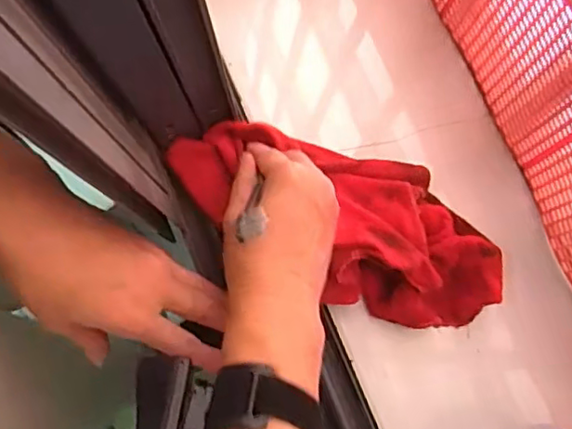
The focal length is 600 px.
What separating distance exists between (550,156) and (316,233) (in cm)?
20.2

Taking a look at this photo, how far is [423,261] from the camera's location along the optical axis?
1.405 ft

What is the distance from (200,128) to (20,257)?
165 millimetres

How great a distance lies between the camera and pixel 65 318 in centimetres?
33.9

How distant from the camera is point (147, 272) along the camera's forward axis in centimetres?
36.4

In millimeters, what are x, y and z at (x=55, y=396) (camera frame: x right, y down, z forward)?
(-244, 192, 633)

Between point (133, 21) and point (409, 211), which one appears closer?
point (133, 21)

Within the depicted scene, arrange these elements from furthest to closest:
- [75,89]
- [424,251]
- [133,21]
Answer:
[424,251] > [133,21] > [75,89]

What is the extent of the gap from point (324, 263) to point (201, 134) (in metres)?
0.142

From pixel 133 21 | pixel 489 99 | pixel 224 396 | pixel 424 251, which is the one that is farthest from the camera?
pixel 489 99

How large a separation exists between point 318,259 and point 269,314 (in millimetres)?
52

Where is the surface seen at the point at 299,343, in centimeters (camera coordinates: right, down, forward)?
(0.7, 7.1, 32.9)

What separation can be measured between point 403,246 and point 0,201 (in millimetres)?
259

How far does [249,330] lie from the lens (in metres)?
0.325

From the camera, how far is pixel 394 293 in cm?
44.7

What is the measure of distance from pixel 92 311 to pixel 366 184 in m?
0.216

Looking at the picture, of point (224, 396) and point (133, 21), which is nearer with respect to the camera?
point (224, 396)

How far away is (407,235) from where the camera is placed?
0.429 m

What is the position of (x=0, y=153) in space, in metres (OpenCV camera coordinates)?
(-0.148, -0.032, 0.310)

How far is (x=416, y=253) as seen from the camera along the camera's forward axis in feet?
1.384

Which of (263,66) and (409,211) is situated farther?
(263,66)

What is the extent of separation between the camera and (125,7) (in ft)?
1.157

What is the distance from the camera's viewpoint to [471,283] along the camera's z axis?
0.451 meters
